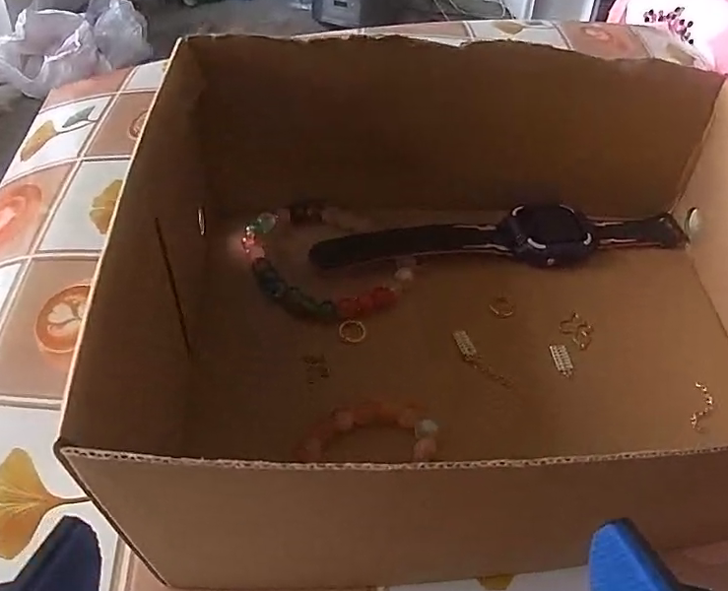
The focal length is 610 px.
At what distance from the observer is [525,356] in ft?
0.902

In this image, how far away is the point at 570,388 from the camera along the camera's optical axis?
0.867 feet

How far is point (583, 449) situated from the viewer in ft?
0.796

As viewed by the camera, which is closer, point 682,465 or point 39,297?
point 682,465

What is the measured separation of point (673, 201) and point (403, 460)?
0.800ft

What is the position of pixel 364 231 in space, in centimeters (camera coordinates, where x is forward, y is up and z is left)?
(32.0, 3.4, 0.0)

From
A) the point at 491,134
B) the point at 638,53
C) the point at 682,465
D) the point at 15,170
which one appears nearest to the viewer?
the point at 682,465

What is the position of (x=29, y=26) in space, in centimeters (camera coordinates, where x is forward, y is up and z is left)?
(121.9, 68.6, 80.3)

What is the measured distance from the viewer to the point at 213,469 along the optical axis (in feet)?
0.382

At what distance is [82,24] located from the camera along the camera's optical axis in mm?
1265

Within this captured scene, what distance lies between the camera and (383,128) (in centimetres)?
30.0

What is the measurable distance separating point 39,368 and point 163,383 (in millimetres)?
93

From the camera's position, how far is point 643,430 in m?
0.250

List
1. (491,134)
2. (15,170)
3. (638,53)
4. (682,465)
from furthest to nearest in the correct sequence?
(638,53), (15,170), (491,134), (682,465)

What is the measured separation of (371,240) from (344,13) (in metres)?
1.381

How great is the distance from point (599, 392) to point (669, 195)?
0.507 ft

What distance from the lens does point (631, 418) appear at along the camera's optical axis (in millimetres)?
255

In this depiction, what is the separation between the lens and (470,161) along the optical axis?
0.318 m

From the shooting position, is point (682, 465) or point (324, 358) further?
point (324, 358)

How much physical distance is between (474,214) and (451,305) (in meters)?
0.072

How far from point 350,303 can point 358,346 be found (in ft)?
0.069

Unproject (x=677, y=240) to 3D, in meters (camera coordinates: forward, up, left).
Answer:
(0.335, 0.037, -0.191)

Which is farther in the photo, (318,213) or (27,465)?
(318,213)
